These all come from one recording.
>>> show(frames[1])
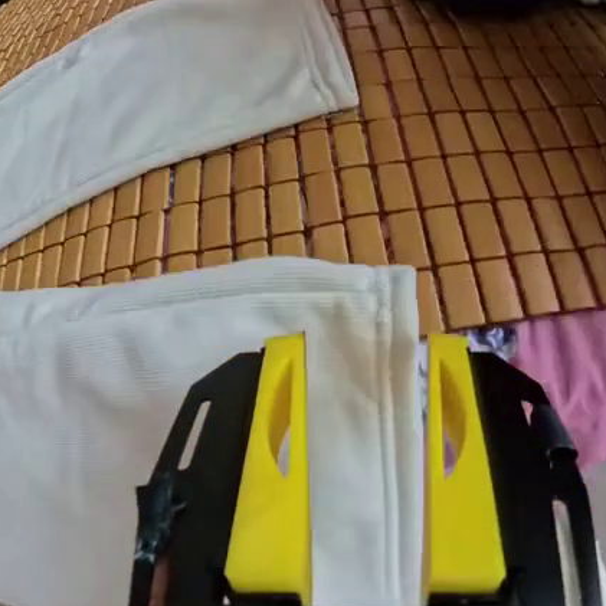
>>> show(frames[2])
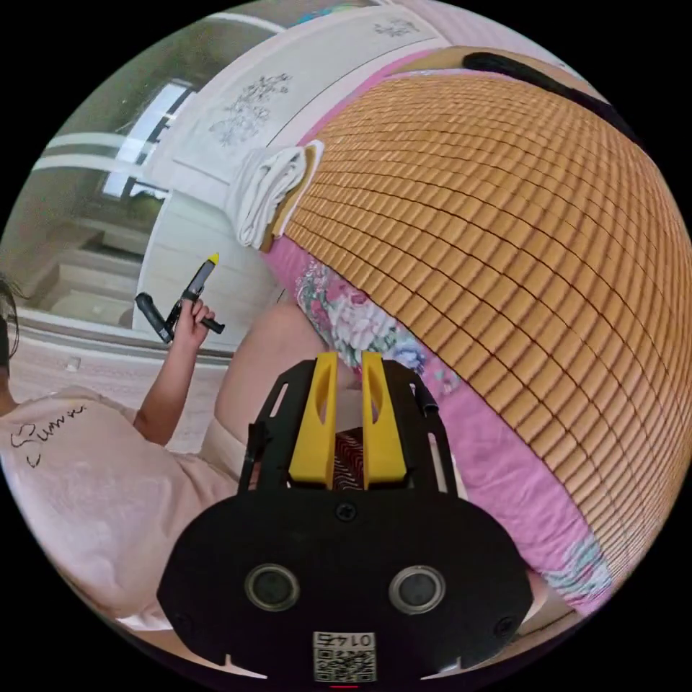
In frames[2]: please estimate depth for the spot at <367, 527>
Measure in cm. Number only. 4.0
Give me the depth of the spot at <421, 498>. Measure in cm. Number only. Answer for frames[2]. 4.5
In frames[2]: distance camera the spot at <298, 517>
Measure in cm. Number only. 4.2
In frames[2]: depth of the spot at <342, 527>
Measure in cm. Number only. 4.0
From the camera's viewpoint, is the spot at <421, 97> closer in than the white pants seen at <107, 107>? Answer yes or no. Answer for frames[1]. Yes.
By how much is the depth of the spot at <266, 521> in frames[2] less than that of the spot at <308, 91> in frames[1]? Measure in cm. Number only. 24.7
